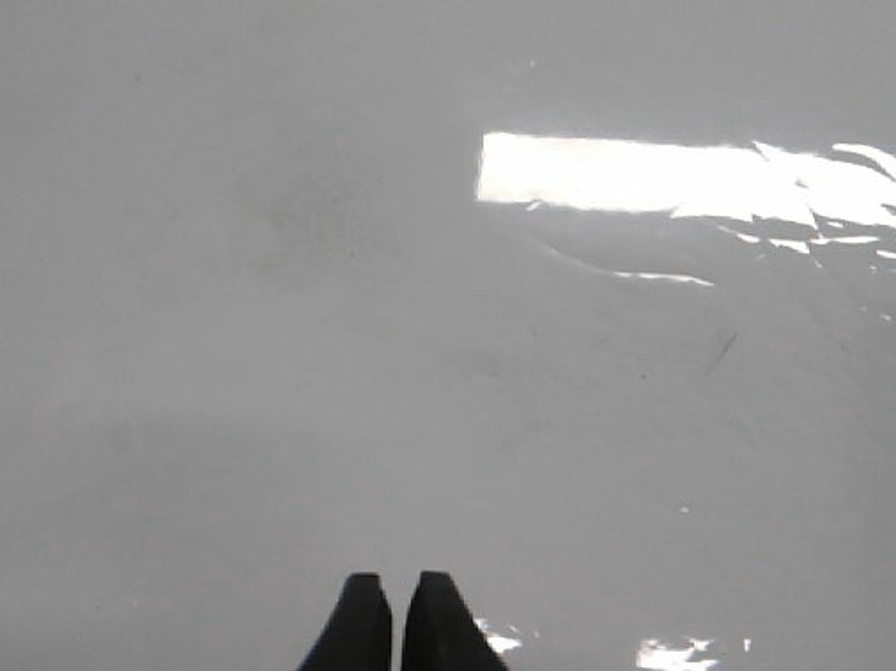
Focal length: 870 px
Q: What's the left-right separation from the fingertips to the board at pixel (192, 354) in inches? Digits only. Count right as positive.
A: -2.3
Q: 9.6 in forward along the gripper axis — would that still leave it short of the board at pixel (192, 354)? Answer yes or no.
A: no
